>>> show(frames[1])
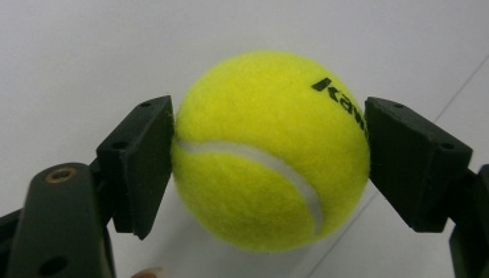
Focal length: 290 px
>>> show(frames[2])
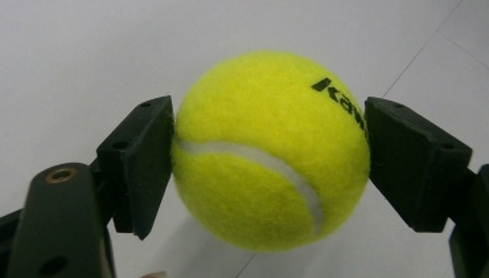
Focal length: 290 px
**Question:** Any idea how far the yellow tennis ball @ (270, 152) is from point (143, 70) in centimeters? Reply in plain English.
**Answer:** It comes to 15.7cm.

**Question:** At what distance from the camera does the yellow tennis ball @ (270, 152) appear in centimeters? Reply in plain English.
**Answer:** Maybe 6.3cm.

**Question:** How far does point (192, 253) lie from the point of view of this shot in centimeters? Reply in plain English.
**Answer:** Depth: 15.7cm.

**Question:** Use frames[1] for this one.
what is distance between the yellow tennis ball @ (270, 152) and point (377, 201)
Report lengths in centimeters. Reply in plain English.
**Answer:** Approximately 10.8cm.

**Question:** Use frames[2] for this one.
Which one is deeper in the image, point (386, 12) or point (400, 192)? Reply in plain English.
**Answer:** Point (386, 12) is the farther one.

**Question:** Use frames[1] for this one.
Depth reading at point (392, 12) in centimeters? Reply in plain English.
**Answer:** Its depth is about 17.2cm.

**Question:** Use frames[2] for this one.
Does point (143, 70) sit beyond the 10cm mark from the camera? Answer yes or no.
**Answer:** yes

